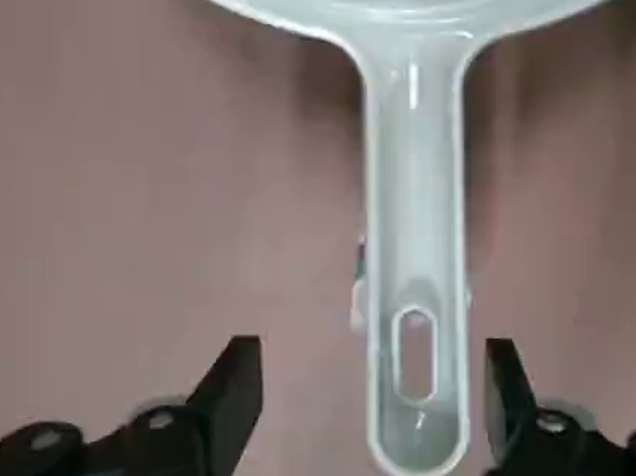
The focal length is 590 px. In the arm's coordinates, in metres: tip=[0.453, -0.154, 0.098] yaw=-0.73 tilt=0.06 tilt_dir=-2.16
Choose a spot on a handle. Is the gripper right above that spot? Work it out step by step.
Handle: pixel (414, 254)
Where the gripper would land: (375, 355)
Offset right in the image ≈ 0.011 m
Offset up in the image ≈ 0.024 m
Image right, in the arm's axes = (cos(yaw), sin(yaw)) = (cos(-0.73), sin(-0.73)) = (0.745, -0.667)
Image up, in the arm's axes = (-sin(yaw), cos(yaw)) = (0.667, 0.745)
Move = offset right * image right + offset up * image up = 0.011 * (0.745, -0.667) + 0.024 * (0.667, 0.745) = (0.024, 0.011) m
Goal = tip + move = (0.453, -0.154) + (0.024, 0.011) = (0.477, -0.143) m
Distance to move = sqrt(0.024^2 + 0.011^2) = 0.026 m
Lined up (within 0.02 m)? 0.026 >= 0.02, so no
